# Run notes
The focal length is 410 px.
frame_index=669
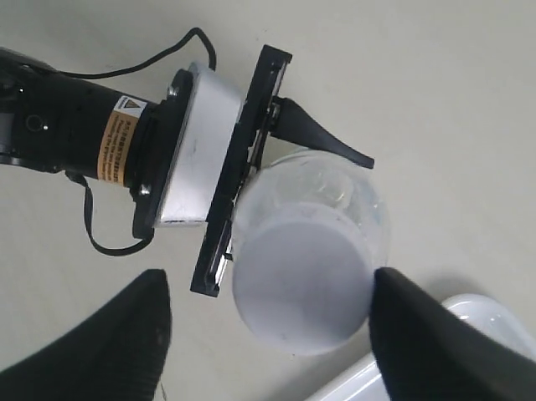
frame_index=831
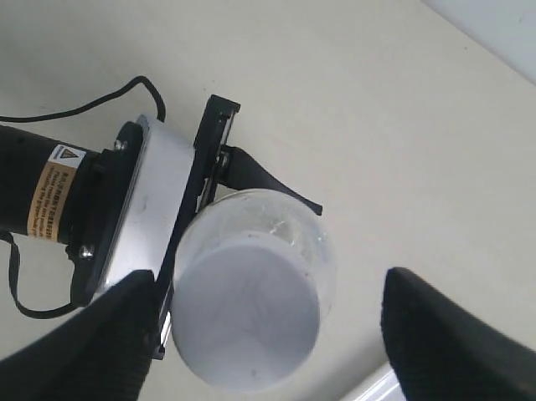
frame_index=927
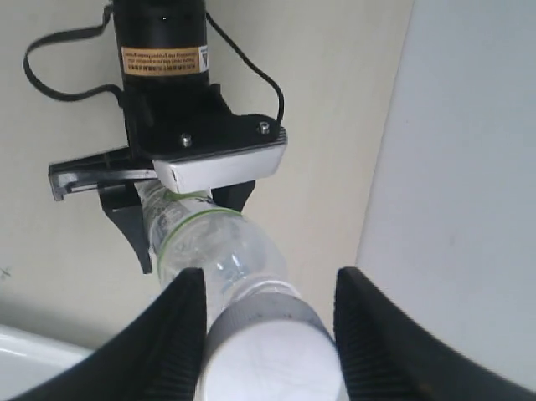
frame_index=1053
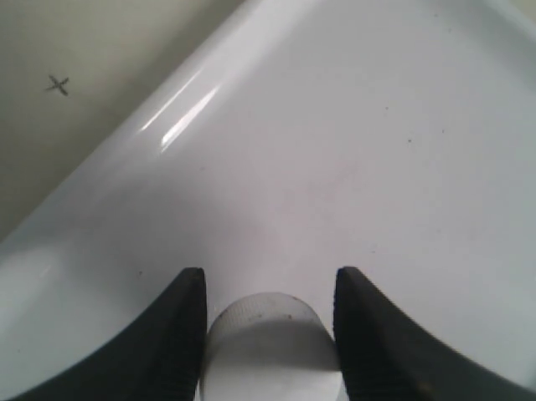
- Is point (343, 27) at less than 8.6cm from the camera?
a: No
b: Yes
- a
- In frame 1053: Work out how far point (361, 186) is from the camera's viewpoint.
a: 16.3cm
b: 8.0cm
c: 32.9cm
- a
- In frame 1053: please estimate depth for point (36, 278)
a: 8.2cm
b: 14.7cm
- b
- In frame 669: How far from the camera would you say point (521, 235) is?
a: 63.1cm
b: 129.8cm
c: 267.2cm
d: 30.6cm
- d
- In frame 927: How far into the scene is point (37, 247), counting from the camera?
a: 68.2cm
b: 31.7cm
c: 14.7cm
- b
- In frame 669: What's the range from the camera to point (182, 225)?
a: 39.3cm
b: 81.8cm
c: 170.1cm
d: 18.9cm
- d
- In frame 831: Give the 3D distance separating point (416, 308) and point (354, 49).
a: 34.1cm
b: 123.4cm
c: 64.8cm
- a
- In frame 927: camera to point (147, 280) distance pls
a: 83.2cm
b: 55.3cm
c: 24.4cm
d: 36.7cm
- d
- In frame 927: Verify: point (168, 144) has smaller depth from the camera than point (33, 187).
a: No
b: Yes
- b
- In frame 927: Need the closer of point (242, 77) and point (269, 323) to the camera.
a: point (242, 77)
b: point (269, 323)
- b
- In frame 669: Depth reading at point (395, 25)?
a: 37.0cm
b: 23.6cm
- a
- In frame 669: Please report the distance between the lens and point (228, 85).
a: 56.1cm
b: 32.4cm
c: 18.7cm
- c
